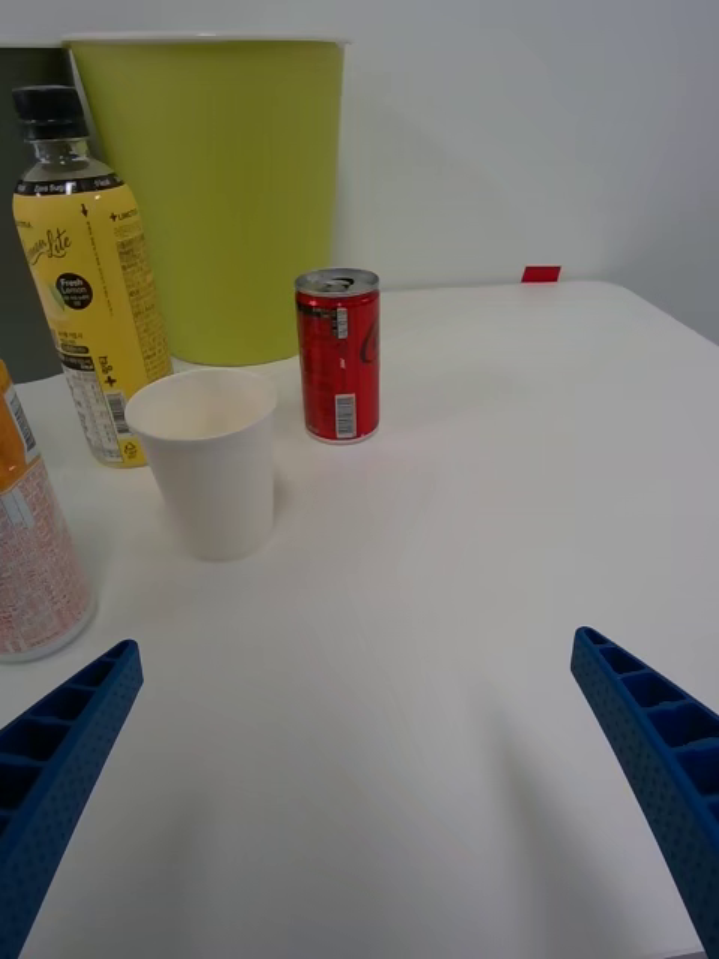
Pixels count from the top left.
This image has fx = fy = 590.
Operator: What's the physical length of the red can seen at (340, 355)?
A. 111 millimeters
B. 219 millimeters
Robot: A. 111 millimeters
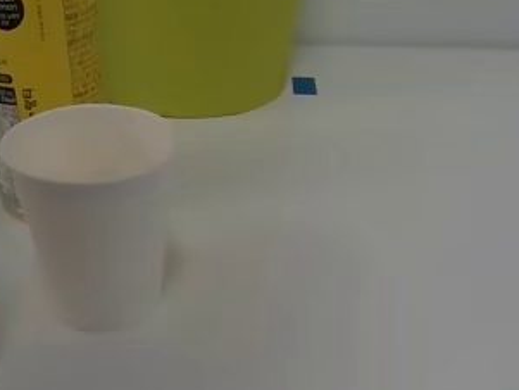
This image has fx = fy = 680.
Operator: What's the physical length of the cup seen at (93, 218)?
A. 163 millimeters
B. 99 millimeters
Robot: B. 99 millimeters
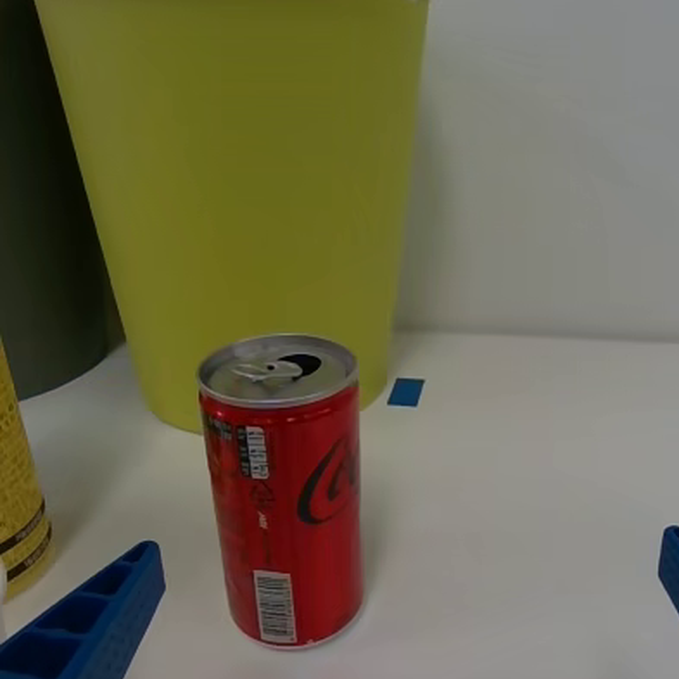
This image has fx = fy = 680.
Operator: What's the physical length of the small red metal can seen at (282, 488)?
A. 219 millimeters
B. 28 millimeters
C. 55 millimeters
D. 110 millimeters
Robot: D. 110 millimeters
